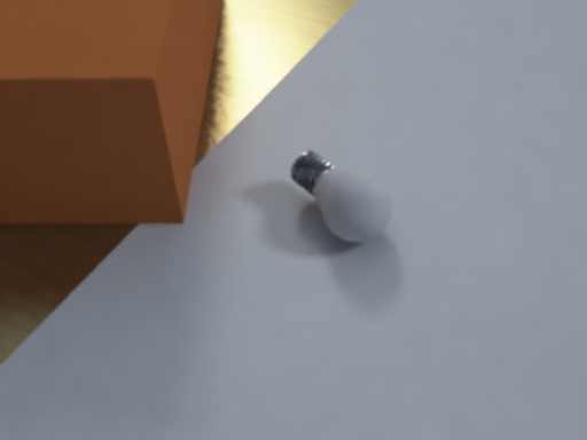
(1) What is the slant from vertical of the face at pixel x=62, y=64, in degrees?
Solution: Approx. 90°.
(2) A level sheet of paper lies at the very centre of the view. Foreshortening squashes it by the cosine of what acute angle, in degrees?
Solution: Approx. 42°.
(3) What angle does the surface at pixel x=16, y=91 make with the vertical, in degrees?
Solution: Approx. 0°.
